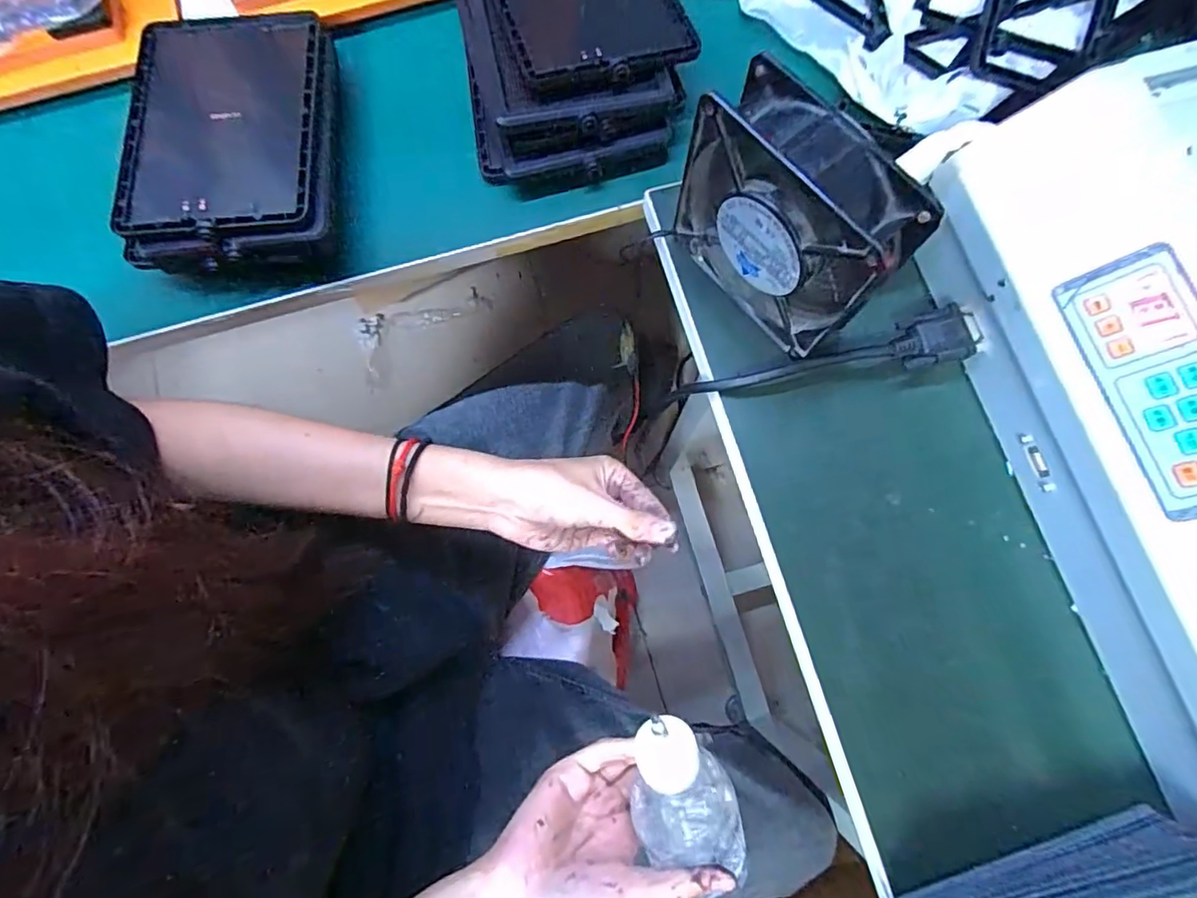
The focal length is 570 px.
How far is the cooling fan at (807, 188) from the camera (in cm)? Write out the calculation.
Endpoints: (700, 98), (886, 280)
Physical span ≈ 14.1 cm
Apparent span = √((886 - 700)² + (280 - 98)²) = 260 px
Depth = focal length × physical span / apparent span = 570 × 14.1 / 260 = 30.9 cm
